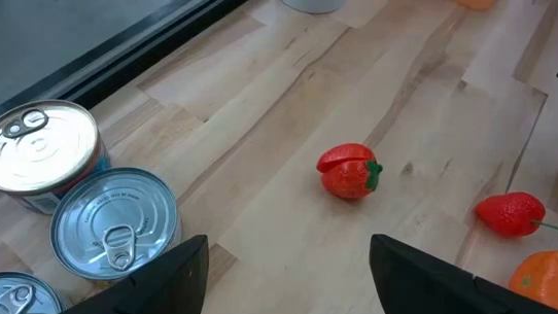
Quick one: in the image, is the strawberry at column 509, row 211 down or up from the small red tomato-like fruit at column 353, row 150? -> Down.
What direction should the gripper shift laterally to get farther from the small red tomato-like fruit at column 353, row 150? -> Left.
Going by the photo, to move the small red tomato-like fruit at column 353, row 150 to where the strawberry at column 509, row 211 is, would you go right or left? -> Right.
